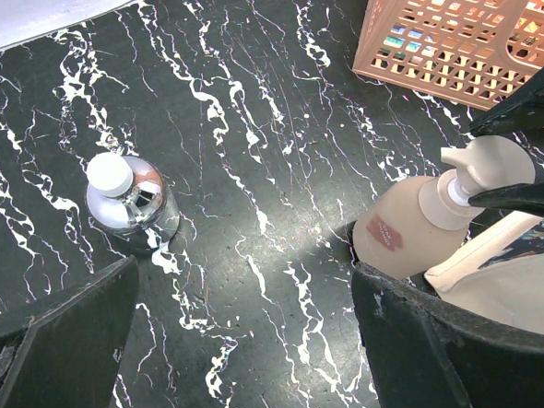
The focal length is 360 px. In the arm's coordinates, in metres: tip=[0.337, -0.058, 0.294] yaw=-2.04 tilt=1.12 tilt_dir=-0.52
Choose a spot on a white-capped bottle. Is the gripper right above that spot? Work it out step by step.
White-capped bottle: at (130, 200)
Going straight down, the gripper lands at: (225, 298)
Offset right in the picture: about -0.084 m
Offset up in the picture: about 0.075 m
Picture right, in the arm's axes = (cos(yaw), sin(yaw)) = (cos(-2.04), sin(-2.04)) = (-0.452, -0.892)
Picture up, in the arm's axes = (-sin(yaw), cos(yaw)) = (0.892, -0.452)
Move = offset right * picture right + offset up * picture up = -0.084 * (-0.452, -0.892) + 0.075 * (0.892, -0.452) = (0.105, 0.041) m
New position = tip + move = (0.337, -0.058) + (0.105, 0.041) = (0.442, -0.017) m
Distance to move = sqrt(0.105^2 + 0.041^2) = 0.113 m
Lined up (within 0.02 m)? 0.113 >= 0.02, so no
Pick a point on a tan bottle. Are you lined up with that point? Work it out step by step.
Tan bottle: at (417, 225)
Going straight down, the gripper lands at: (225, 298)
Offset right in the picture: about 0.159 m
Offset up in the picture: about 0.056 m
Picture right, in the arm's axes = (cos(yaw), sin(yaw)) = (cos(-2.04), sin(-2.04)) = (-0.452, -0.892)
Picture up, in the arm's axes = (-sin(yaw), cos(yaw)) = (0.892, -0.452)
Move = offset right * picture right + offset up * picture up = 0.159 * (-0.452, -0.892) + 0.056 * (0.892, -0.452) = (-0.022, -0.167) m
New position = tip + move = (0.337, -0.058) + (-0.022, -0.167) = (0.315, -0.225) m
Distance to move = sqrt((-0.022)^2 + (-0.167)^2) = 0.168 m
Lined up (within 0.02 m)? 0.168 >= 0.02, so no
